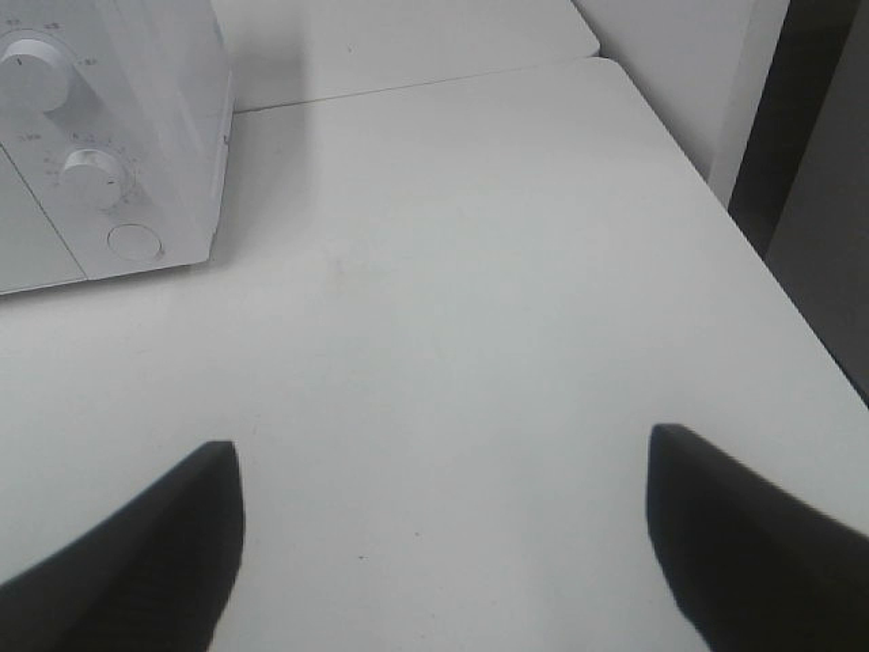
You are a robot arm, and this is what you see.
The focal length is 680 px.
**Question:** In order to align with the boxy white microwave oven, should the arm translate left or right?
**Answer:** Left

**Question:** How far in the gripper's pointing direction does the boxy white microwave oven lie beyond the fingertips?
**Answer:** Approximately 33.9 centimeters

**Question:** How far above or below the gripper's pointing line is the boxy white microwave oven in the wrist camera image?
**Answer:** 4.5 centimeters up

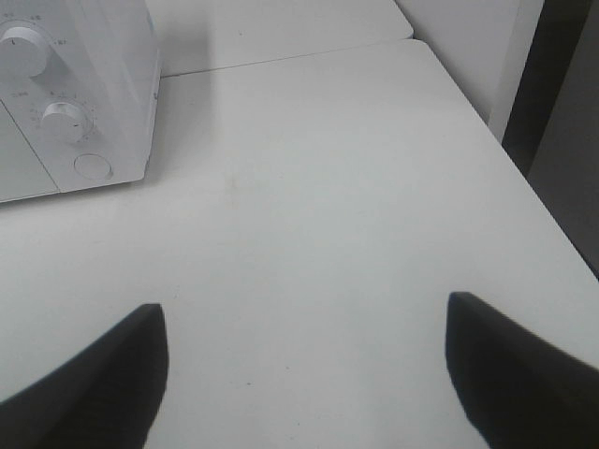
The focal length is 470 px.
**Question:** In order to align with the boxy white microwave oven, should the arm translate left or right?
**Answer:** Left

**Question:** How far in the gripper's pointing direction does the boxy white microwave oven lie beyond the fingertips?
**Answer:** Approximately 33.9 centimeters

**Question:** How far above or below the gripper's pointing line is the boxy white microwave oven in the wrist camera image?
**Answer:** 4.5 centimeters up

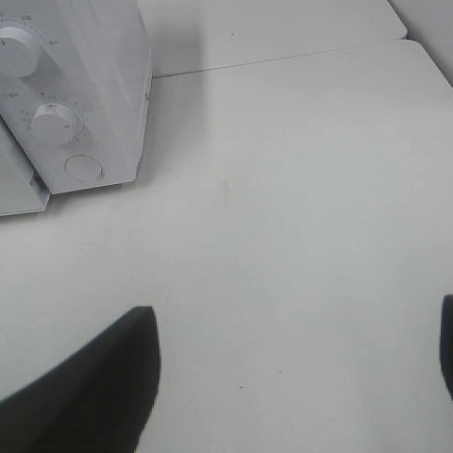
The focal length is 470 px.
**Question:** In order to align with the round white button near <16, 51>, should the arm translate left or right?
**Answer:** Left

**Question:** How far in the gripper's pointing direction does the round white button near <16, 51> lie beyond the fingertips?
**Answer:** Approximately 31.2 centimeters

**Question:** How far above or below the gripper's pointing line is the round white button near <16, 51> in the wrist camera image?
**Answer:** 5.4 centimeters up

